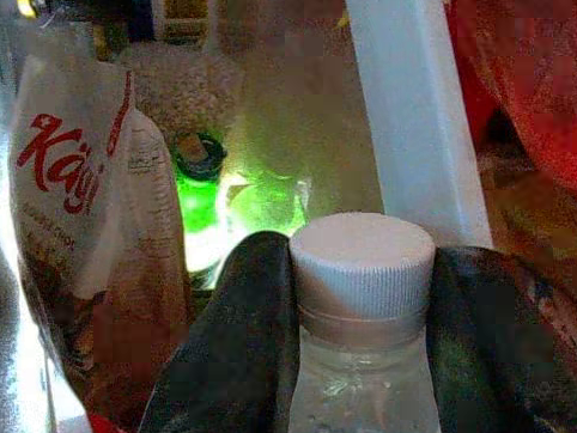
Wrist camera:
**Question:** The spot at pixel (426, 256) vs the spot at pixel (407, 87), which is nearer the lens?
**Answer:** spot at pixel (426, 256)

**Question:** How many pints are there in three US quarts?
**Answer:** 6 pints

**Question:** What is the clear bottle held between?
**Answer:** Two black gripper fingers

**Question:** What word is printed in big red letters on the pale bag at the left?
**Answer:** Kägi

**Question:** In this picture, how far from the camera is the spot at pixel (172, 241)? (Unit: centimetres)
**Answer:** 29.9

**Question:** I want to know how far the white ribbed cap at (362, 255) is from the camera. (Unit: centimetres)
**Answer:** 8.7

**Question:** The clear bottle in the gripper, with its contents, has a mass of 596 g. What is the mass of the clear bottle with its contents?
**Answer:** 596 g

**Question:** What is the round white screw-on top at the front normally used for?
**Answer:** Sealing a bottle

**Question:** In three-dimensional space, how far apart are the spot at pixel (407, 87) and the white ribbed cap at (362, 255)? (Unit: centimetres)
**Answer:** 4.6

